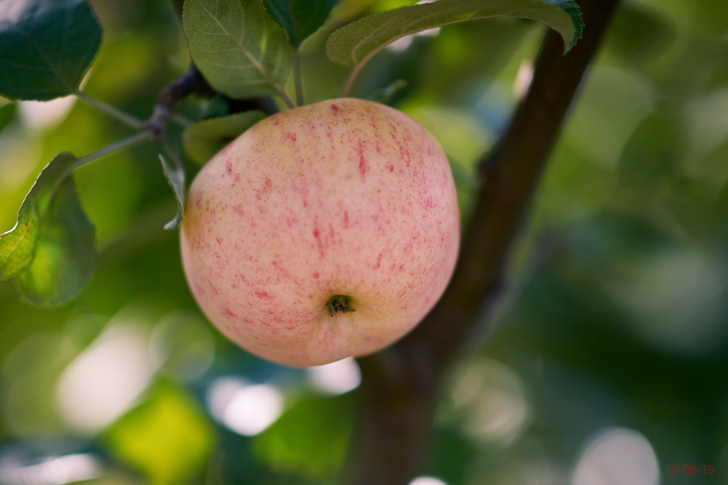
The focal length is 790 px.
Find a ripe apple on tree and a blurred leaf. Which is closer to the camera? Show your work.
Ripe apple on tree: at (323, 231), depth ≈ 18.5 cm
Blurred leaf: at (216, 134), depth ≈ 22.0 cm
Depths: 18.5 < 22.0
Closer: ripe apple on tree
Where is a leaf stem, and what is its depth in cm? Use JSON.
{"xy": [113, 148], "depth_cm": 22.3}
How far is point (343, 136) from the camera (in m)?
0.19
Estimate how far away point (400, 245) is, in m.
0.19
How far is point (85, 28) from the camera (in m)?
0.22
